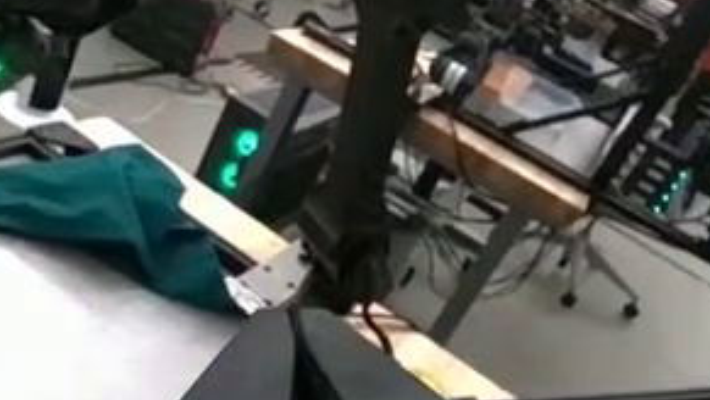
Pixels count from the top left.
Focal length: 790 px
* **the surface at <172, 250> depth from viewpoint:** 0.76 metres
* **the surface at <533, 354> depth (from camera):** 3.15 metres
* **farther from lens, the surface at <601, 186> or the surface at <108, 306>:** The surface at <601, 186>
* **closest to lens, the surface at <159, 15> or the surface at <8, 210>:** The surface at <8, 210>
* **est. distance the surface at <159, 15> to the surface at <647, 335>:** 2.70 metres
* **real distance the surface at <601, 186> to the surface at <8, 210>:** 1.48 metres
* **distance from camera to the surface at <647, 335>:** 3.83 metres
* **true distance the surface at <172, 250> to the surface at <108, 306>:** 0.09 metres
